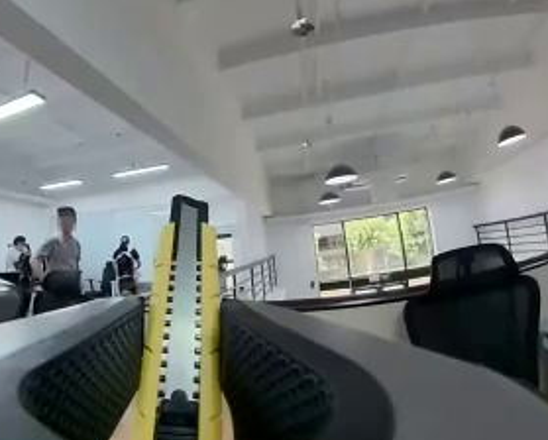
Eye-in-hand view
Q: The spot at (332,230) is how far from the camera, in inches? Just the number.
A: 289.7
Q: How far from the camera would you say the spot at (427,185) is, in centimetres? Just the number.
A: 708.7
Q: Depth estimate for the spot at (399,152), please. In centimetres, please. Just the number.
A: 710.6
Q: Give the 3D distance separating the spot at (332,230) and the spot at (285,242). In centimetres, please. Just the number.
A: 115.1
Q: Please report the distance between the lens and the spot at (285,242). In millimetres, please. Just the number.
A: 7467
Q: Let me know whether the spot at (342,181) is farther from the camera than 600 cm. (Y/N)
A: N
